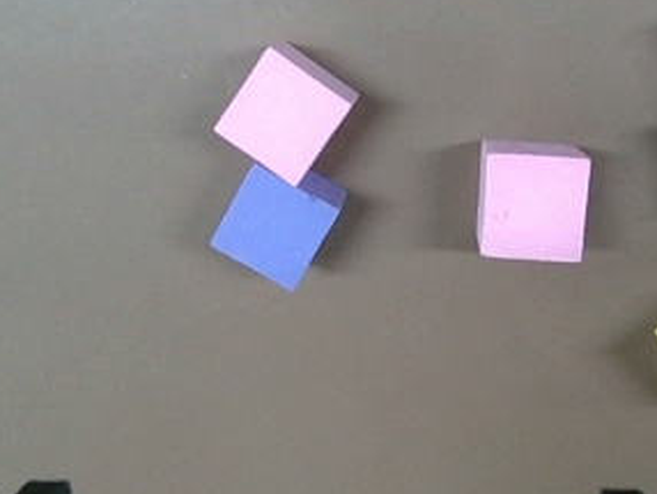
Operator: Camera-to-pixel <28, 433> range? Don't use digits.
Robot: sixty-seven centimetres
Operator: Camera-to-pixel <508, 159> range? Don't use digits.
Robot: fifty-one centimetres
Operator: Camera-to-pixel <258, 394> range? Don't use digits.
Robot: sixty-four centimetres
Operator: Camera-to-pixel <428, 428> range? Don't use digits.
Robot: sixty-three centimetres
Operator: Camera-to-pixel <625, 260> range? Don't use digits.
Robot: fifty-eight centimetres
